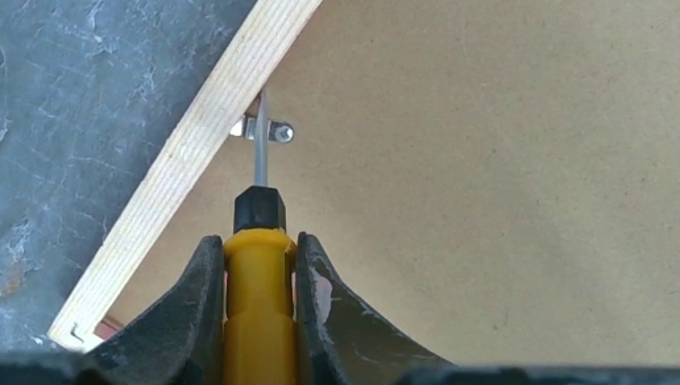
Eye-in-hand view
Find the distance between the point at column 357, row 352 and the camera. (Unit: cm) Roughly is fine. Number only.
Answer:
8
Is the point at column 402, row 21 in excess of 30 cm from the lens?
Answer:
No
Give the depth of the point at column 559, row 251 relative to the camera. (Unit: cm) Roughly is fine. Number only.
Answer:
20
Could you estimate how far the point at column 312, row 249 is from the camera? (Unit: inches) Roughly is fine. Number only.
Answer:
5
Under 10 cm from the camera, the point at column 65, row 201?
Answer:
No
